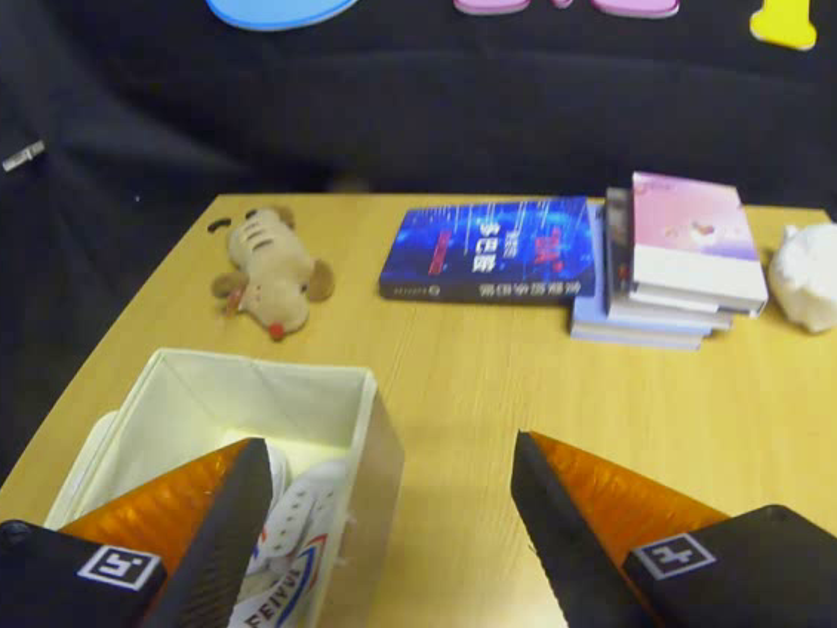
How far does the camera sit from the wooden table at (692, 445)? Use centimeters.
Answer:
39.7 cm
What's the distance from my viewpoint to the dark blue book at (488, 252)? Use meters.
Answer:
0.621 m
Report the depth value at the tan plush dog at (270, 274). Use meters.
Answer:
0.634 m
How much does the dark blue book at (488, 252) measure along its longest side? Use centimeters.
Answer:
28.0 cm
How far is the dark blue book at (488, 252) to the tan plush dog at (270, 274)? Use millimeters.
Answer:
289 mm
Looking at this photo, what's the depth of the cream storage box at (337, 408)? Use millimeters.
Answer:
385 mm
